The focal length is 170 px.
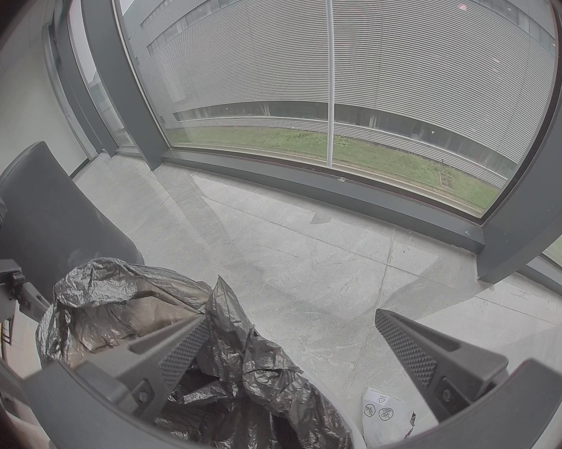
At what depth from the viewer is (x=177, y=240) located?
47.6 cm

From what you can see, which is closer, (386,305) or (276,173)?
(386,305)

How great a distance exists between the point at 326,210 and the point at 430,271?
0.321m

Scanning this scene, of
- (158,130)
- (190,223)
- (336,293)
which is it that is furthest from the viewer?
(158,130)

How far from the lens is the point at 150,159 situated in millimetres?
739

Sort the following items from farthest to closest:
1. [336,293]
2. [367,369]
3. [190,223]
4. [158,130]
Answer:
[158,130] > [190,223] > [336,293] > [367,369]

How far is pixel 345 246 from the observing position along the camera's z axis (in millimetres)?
400

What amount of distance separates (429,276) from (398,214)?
17.5 cm

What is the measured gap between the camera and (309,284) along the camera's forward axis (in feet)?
1.185

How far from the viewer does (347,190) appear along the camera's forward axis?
444mm

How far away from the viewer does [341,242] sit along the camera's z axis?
1.337 ft

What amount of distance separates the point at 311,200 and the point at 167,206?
1.735ft

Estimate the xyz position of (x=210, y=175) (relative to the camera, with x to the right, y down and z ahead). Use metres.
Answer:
(-0.287, -0.199, 0.651)

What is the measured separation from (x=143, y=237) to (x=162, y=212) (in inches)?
4.64

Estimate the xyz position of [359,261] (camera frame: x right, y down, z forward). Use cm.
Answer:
(18.5, 8.9, 37.2)

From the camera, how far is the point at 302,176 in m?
0.502

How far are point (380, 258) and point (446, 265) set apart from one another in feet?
0.624

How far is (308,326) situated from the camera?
311 mm

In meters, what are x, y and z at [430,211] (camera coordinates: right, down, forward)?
(0.402, -0.037, 0.361)

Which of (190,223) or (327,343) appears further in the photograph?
(190,223)

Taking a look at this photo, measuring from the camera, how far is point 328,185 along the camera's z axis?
0.464 metres

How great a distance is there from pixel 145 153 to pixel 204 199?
0.526 m
